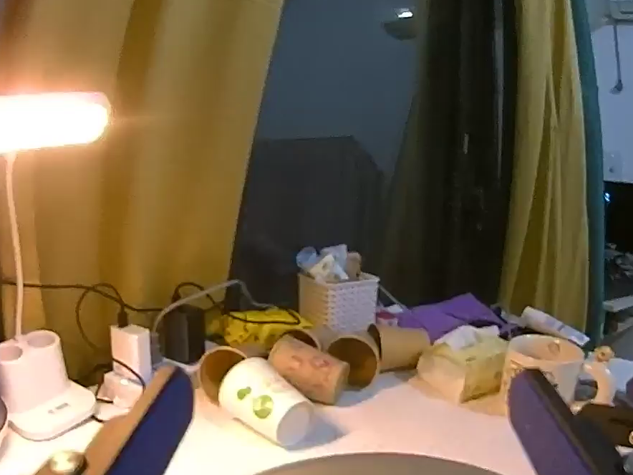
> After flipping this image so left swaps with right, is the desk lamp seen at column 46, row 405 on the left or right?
right
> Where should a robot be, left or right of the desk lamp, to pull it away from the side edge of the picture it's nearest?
right
